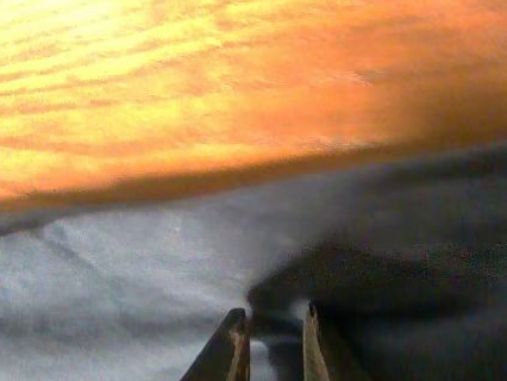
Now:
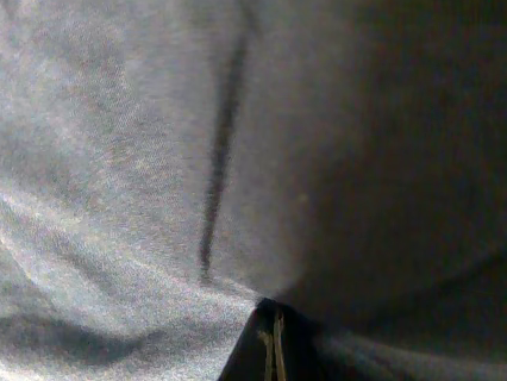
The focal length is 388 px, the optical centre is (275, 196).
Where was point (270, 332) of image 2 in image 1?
on the gripper
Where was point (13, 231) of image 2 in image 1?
out of view
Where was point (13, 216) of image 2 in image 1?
out of view
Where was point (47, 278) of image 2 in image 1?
out of view
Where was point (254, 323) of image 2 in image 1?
on the gripper
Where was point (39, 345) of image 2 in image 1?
out of view
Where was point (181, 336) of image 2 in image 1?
out of view
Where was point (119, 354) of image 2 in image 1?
out of view
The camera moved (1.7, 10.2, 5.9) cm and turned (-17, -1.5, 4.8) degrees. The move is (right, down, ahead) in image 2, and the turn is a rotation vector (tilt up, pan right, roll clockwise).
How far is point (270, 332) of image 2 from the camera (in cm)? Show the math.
Same point in image 1: it moves with the camera, so can't triangulate
Depth ≈ 7.8 cm
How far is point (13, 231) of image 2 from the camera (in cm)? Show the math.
Same point in image 1: out of view, so can't triangulate
Depth ≈ 13.5 cm
